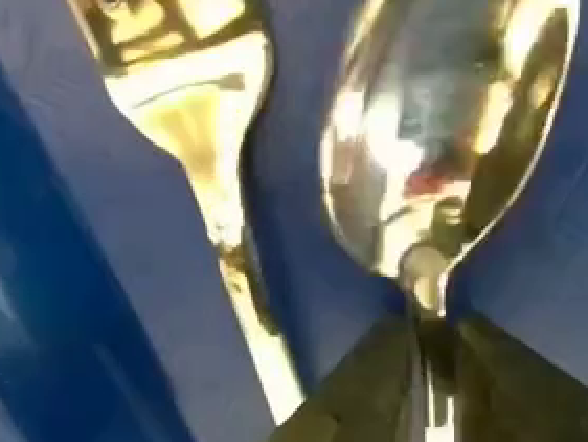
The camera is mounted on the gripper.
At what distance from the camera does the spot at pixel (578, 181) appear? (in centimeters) 9.6 cm
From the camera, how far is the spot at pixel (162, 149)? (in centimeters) 10.2 cm
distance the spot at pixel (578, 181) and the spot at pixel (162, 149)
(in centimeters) 6.1 cm
